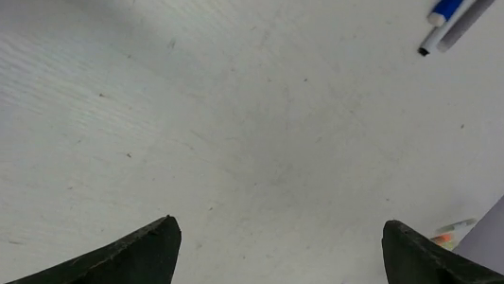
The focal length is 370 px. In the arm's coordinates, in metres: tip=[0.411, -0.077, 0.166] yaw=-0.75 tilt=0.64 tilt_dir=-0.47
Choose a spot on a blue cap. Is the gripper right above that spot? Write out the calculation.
Blue cap: at (450, 2)
Where the gripper would land: (155, 91)
Offset right in the image ≈ 0.264 m
Offset up in the image ≈ 0.018 m
Image right, in the arm's axes = (cos(yaw), sin(yaw)) = (cos(-0.75), sin(-0.75)) = (0.732, -0.682)
Image up, in the arm's axes = (-sin(yaw), cos(yaw)) = (0.682, 0.732)
Move = offset right · image right + offset up · image up = 0.264 · (0.732, -0.682) + 0.018 · (0.682, 0.732) = (0.206, -0.167) m
New position = tip + move = (0.411, -0.077) + (0.206, -0.167) = (0.617, -0.244) m
Distance to move = √(0.206² + (-0.167)²) = 0.265 m
Lined up (within 0.02 m)? 0.265 ≥ 0.02, so no
